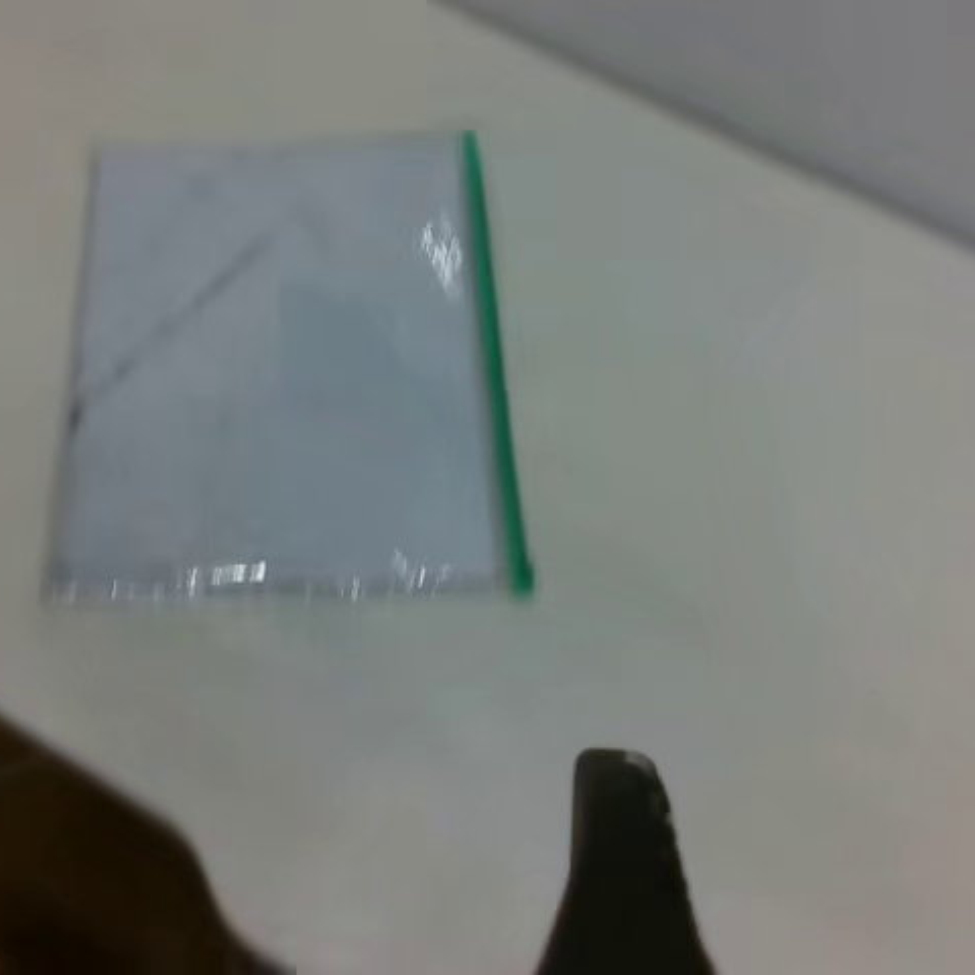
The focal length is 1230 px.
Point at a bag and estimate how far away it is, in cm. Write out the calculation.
Location: (287, 366)
Edges: (71, 374), (501, 364)
Size in the image = √((501 − 71)² + (374 − 364)²) = 430 px
Real size ≈ 23.4 cm
Distance from the camera = focal length × real size / size in the image = 1230 × 23.4 / 430 = 66.9 cm
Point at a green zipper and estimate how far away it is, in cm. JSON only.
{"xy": [492, 366], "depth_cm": 69.1}
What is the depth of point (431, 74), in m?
0.814
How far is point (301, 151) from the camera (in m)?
0.764
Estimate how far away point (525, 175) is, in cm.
77.4
